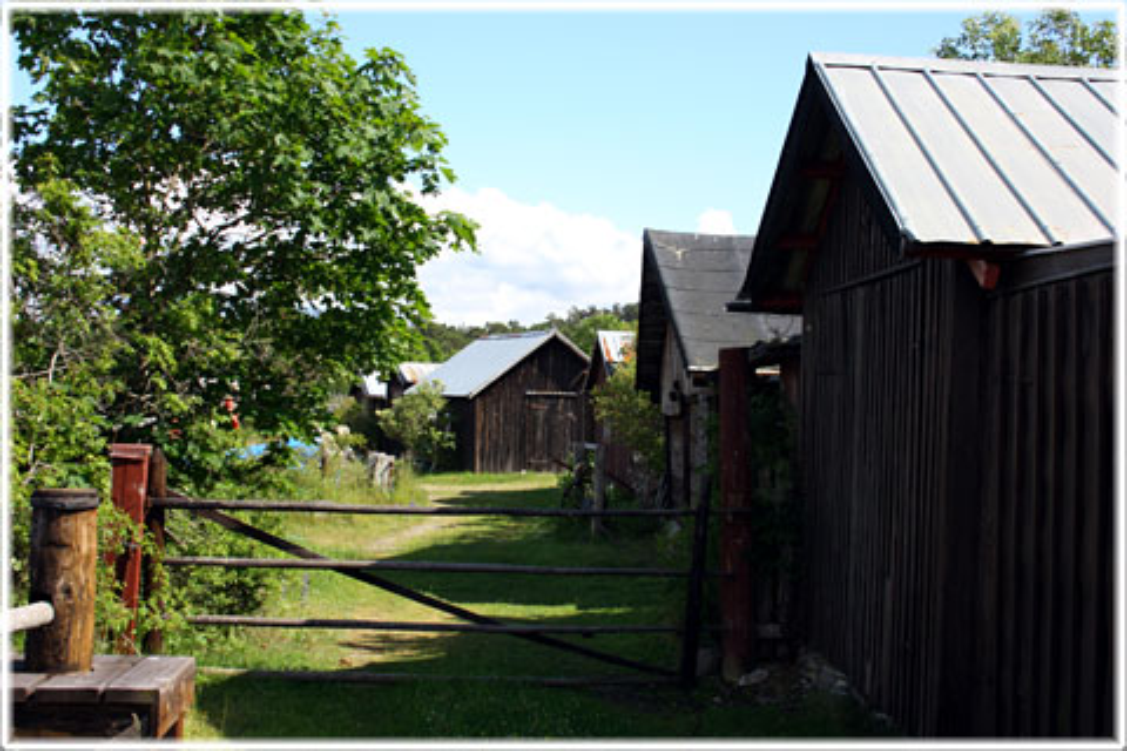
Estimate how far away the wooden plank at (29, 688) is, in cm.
385.5
